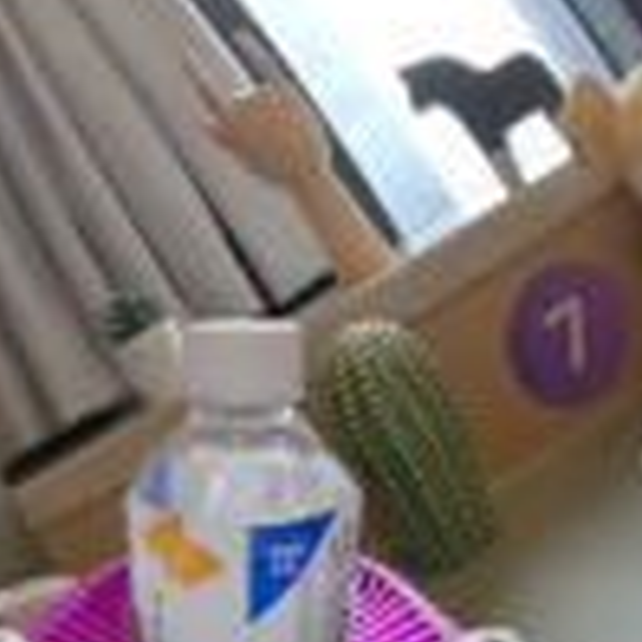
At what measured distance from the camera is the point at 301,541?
0.098 metres

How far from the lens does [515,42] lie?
102.2 centimetres

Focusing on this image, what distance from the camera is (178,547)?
0.314 ft

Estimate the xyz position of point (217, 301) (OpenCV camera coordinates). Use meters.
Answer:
(-0.129, -0.025, 0.702)

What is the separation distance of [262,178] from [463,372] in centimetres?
26.0

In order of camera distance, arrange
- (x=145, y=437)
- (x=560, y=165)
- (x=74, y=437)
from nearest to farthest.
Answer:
1. (x=560, y=165)
2. (x=145, y=437)
3. (x=74, y=437)

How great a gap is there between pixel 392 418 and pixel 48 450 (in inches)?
22.12

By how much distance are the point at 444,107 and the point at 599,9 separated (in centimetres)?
79.9

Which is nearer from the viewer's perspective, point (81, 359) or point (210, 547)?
point (210, 547)

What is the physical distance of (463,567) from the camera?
0.367 m

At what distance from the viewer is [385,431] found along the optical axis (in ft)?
1.134

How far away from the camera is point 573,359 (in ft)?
1.414

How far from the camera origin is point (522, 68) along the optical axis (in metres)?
0.461

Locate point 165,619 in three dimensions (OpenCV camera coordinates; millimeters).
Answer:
(-29, 58, 97)

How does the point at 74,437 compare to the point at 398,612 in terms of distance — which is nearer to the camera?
the point at 398,612

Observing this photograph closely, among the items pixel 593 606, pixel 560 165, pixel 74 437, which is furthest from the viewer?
pixel 74 437

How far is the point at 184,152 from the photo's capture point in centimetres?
72.4

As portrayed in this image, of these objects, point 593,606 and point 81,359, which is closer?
point 593,606

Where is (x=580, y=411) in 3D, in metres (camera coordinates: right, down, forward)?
(0.220, 0.074, 0.436)

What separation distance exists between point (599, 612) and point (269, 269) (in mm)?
567

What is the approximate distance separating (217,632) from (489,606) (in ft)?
0.914

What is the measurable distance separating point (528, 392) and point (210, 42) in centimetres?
65.4

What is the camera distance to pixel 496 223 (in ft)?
1.371
